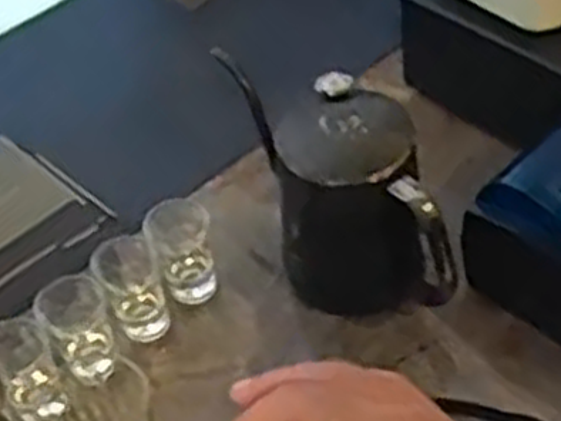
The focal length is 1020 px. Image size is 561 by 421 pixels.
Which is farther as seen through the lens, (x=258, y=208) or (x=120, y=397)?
(x=258, y=208)

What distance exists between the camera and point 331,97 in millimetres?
667

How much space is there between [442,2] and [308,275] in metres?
0.238

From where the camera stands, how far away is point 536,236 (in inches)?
25.08

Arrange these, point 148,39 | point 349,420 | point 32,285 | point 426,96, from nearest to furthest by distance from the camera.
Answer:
point 349,420 < point 32,285 < point 426,96 < point 148,39

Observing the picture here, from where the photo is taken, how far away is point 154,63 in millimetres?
993

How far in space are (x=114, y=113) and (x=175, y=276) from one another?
27.5 cm

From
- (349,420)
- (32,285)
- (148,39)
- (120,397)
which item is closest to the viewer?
(349,420)

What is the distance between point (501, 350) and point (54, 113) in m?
0.468

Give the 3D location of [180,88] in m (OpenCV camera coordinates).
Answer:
(-0.096, -0.117, 0.999)

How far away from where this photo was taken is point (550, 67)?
727 mm

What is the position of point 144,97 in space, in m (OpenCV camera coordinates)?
(-0.128, -0.107, 0.983)

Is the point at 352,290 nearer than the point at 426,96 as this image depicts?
Yes

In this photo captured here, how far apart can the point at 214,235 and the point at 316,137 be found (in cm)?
16.3

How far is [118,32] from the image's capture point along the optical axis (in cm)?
97.5

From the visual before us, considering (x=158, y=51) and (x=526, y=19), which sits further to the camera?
(x=158, y=51)

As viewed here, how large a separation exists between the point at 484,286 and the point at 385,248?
82mm

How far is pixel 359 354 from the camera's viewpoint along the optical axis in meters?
0.698

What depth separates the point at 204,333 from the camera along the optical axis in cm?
73.4

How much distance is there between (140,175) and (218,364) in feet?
1.006

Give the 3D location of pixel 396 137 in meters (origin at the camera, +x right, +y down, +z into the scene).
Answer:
(0.075, -0.047, 0.656)

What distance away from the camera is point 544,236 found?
631 millimetres

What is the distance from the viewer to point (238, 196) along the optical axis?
0.784m
